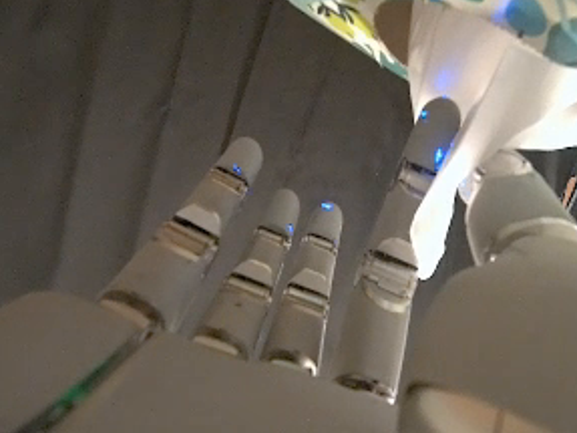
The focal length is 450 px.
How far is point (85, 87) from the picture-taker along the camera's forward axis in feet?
1.981

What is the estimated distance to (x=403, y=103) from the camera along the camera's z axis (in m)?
0.767

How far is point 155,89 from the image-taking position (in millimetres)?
631

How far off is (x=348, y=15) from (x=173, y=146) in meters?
0.542

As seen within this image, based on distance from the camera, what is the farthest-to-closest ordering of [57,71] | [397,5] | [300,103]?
[300,103] > [57,71] > [397,5]

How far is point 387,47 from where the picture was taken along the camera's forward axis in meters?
0.145

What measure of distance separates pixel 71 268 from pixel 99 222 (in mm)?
68

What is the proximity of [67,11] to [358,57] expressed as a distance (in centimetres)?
38.7

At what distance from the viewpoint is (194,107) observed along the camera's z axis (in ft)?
2.139

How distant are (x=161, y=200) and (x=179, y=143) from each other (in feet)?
0.252

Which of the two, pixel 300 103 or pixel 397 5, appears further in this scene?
pixel 300 103

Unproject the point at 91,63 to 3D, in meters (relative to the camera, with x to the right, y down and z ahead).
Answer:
(-0.229, -0.166, 0.601)

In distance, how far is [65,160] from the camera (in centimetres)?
61.4

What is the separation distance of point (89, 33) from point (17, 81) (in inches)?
3.73

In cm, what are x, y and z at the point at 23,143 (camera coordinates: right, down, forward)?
(-30.6, -7.5, 59.5)

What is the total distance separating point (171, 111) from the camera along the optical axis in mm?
644

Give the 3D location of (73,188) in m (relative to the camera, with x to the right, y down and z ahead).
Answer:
(-0.265, -0.029, 0.624)

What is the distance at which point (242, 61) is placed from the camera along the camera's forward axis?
0.661 m

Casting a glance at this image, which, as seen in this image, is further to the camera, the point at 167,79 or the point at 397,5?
the point at 167,79

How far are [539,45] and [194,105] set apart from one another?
1.927 ft

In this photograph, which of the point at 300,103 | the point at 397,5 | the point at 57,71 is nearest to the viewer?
the point at 397,5

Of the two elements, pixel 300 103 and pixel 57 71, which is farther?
pixel 300 103

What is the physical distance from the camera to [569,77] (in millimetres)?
104
